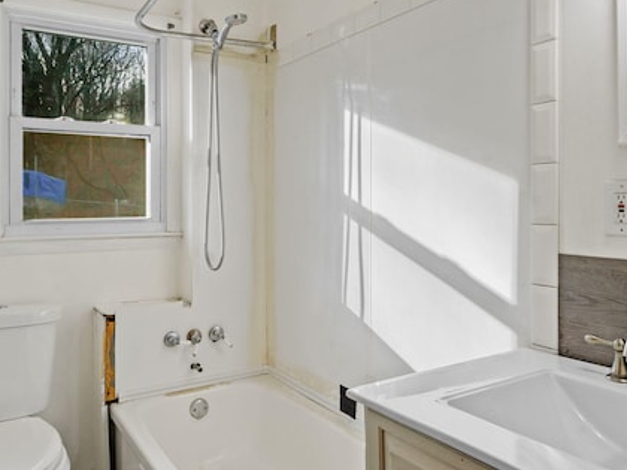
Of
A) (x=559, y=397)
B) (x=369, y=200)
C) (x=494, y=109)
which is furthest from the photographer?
(x=369, y=200)

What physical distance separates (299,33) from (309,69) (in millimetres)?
216

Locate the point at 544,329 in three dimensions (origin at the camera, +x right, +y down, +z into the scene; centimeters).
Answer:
(61, 25, 147)

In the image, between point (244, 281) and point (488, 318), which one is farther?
point (244, 281)

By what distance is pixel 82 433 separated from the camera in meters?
2.55

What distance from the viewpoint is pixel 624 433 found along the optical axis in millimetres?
1116

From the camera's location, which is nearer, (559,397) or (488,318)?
(559,397)

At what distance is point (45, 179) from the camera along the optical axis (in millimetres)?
2513

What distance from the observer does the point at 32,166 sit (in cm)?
248

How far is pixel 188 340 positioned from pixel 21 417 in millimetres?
745

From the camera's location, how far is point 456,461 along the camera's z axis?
96 centimetres

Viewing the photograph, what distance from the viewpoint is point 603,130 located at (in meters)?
1.34

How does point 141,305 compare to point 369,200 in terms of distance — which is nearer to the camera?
point 369,200

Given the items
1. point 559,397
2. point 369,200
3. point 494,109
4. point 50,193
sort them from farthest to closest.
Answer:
1. point 50,193
2. point 369,200
3. point 494,109
4. point 559,397

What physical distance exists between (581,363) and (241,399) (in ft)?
5.54

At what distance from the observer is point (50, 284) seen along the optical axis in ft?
8.05

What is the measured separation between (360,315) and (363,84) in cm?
89

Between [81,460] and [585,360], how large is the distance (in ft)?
7.26

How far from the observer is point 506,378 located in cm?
124

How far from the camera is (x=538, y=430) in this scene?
1.19 meters

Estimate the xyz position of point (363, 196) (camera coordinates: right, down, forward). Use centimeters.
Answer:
(19, -15, 214)

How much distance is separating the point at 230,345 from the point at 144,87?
1345 mm

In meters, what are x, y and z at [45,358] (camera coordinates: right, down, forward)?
(-1.10, 0.51, 2.28)
